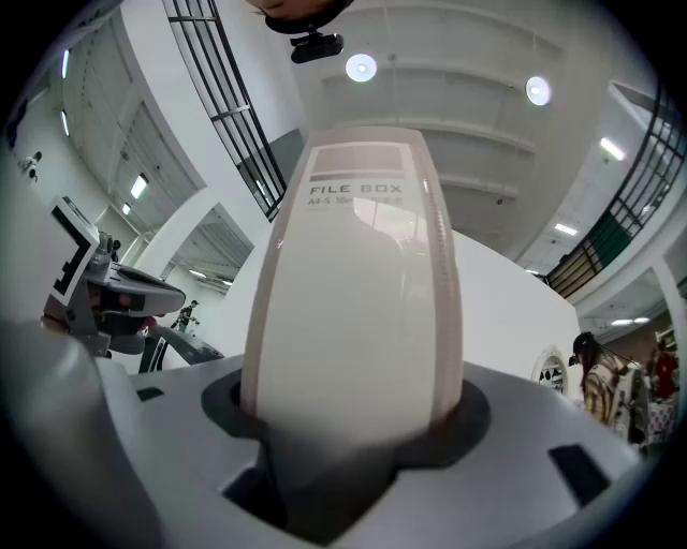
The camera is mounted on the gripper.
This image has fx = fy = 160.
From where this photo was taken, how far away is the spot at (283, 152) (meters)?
roughly 2.884 meters
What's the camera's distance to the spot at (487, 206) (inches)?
roughly 141.1 inches
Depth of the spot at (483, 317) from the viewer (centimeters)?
roughly 103.4 centimeters
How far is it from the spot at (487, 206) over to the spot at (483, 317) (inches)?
roughly 179.4 inches
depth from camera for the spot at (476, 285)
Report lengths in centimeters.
roughly 119.1 centimeters
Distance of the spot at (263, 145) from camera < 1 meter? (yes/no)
no
